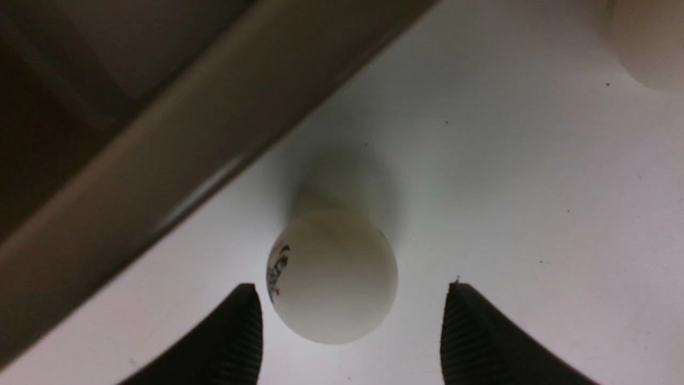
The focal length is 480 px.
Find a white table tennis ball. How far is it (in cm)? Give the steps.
Location: (331, 269)
Edge pixels: (332, 209), (332, 343)
Size in the image = 343 - 209 = 134 px
Actual size ≈ 3.7 cm
Distance from the camera = focal length * actual size / size in the image = 480 * 3.7 / 134 = 13.3 cm
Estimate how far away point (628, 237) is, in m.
0.160
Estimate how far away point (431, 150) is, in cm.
15.4
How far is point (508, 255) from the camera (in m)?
0.163
